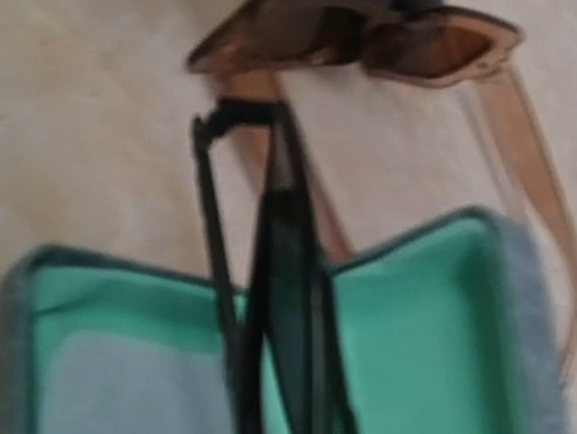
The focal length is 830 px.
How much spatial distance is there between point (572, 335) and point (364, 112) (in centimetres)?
13.6

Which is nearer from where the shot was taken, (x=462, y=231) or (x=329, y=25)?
(x=462, y=231)

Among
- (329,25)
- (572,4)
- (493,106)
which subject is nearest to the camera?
(329,25)

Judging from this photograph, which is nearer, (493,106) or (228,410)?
(228,410)

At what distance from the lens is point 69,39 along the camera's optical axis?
8.58 inches

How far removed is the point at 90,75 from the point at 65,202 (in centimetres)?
4.0

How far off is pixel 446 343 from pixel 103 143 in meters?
0.101

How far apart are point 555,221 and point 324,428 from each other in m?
0.289

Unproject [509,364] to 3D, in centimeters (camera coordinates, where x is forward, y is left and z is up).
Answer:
(15.2, -4.2, -2.8)

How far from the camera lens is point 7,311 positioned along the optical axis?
0.171 m

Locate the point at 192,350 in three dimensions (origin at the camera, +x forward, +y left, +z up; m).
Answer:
(0.198, 0.023, -0.032)

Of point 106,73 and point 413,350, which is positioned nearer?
point 413,350

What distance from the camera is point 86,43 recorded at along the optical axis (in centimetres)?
22.2

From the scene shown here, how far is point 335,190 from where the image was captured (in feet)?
0.886

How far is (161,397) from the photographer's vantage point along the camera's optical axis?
19.2cm

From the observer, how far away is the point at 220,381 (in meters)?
0.204

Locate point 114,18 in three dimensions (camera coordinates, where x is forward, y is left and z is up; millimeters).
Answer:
(232, 50, 57)

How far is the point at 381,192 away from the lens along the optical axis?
0.287 metres

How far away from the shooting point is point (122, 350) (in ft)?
0.615

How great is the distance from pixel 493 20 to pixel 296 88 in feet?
0.266

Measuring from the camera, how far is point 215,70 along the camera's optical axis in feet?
0.779

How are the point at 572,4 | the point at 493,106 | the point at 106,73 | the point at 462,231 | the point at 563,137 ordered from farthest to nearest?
the point at 572,4 > the point at 563,137 > the point at 493,106 > the point at 106,73 > the point at 462,231
